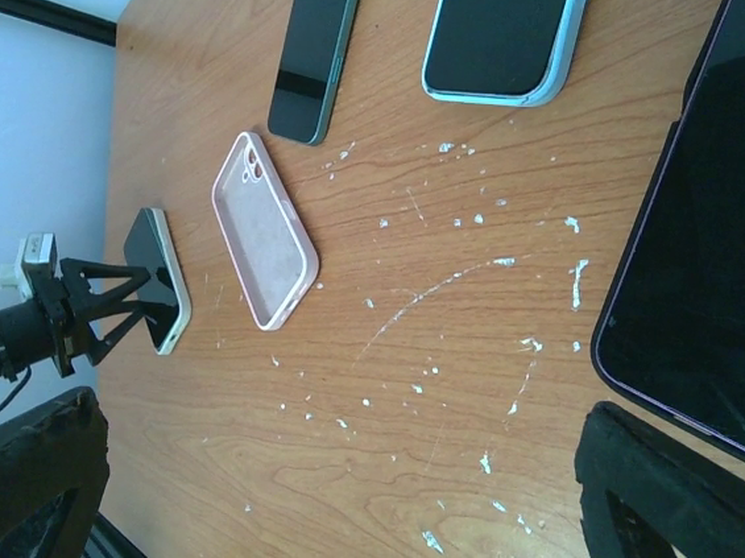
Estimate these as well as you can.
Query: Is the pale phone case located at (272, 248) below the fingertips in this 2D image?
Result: no
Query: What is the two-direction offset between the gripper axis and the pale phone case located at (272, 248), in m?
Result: left: 0.052 metres, down: 0.107 metres
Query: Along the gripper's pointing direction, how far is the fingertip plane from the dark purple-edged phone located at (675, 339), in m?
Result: 0.062 metres
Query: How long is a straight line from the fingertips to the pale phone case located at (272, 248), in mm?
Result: 285 millimetres
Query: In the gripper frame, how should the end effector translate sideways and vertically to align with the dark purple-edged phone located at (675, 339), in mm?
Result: right: 107 millimetres, down: 32 millimetres
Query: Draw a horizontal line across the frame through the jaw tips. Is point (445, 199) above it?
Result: yes
